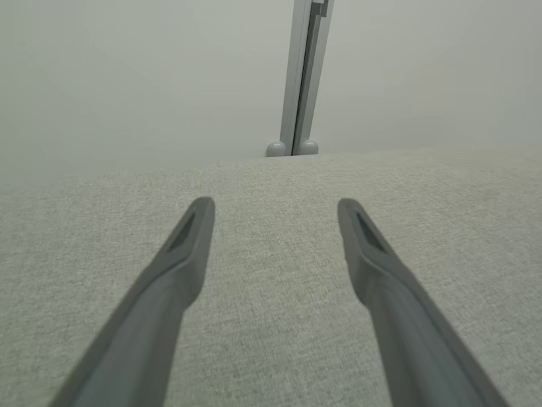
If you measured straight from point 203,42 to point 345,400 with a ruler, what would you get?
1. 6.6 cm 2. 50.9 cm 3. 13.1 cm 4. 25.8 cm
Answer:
2
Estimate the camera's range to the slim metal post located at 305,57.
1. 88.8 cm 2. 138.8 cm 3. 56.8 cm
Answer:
3
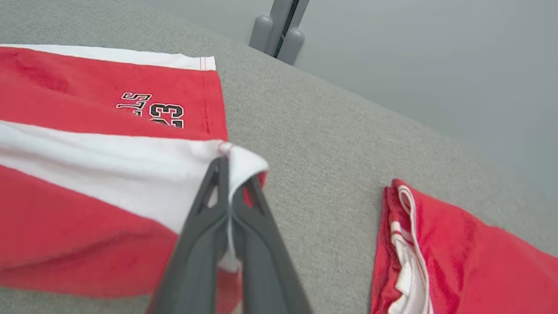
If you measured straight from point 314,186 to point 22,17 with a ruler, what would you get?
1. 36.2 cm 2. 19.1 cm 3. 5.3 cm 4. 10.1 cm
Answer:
1
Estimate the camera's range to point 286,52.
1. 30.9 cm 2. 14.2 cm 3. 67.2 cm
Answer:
3
